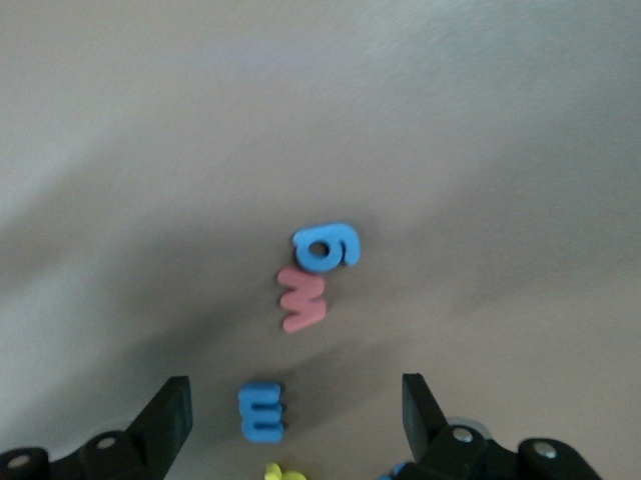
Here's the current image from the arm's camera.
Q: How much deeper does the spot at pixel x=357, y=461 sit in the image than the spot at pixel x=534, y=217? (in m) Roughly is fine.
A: 0.04 m
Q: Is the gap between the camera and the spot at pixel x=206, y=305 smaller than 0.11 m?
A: no
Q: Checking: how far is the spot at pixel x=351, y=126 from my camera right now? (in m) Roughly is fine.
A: 0.19 m
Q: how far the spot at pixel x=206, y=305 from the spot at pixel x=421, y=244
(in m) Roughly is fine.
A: 0.12 m
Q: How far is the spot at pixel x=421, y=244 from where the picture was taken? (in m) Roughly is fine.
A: 0.21 m
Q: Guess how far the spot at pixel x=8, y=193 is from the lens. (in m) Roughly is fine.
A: 0.21 m
